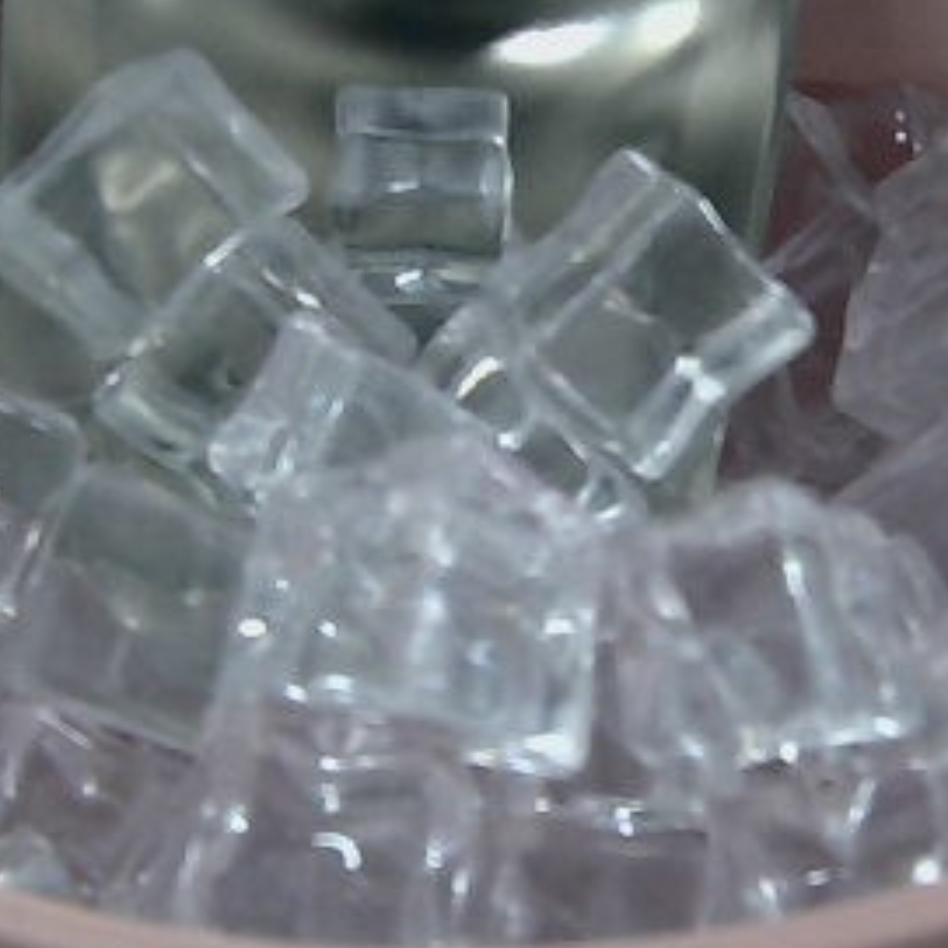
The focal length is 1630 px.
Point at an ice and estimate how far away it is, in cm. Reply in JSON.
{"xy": [159, 166], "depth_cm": 18.3}
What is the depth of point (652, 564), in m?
0.16
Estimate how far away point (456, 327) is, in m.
0.18
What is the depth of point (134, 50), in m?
0.20
